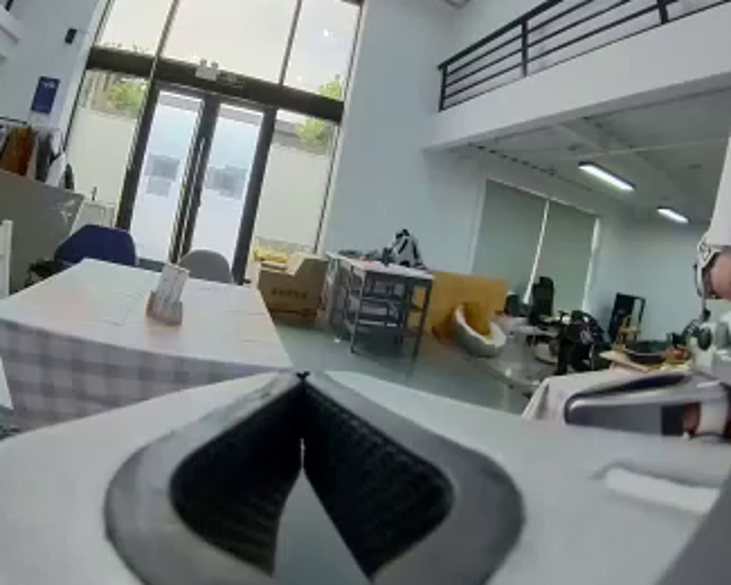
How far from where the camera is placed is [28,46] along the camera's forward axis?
2132mm

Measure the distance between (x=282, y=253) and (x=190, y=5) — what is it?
3.687 meters

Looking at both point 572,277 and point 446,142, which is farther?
point 572,277

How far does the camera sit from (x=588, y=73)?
2294 mm

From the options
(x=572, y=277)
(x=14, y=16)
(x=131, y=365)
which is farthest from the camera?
(x=572, y=277)

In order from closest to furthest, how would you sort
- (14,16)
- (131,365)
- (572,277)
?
(131,365), (14,16), (572,277)

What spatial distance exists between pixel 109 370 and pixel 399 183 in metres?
4.401

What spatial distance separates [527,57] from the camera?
3.006 metres

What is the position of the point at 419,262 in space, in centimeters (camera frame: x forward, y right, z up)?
(422.6, 66.6, 36.1)

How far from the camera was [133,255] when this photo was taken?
57.72 inches

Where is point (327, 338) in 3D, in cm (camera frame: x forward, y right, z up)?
(333.1, -36.1, -45.1)

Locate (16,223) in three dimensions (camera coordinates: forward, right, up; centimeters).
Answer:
(203.5, -304.9, 43.0)

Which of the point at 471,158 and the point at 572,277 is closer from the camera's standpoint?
the point at 471,158

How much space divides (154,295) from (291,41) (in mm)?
4485

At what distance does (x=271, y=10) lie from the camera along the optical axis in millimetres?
3501

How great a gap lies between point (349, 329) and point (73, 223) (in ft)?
9.206

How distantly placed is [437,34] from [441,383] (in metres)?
4.775

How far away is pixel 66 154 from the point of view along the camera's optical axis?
297.3 centimetres

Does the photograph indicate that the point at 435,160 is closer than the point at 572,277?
Yes

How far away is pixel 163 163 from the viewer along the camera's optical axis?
353.4 cm

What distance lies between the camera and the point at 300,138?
4.146 metres

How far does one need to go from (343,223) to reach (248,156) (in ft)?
5.040

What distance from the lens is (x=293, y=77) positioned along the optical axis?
3.866 m
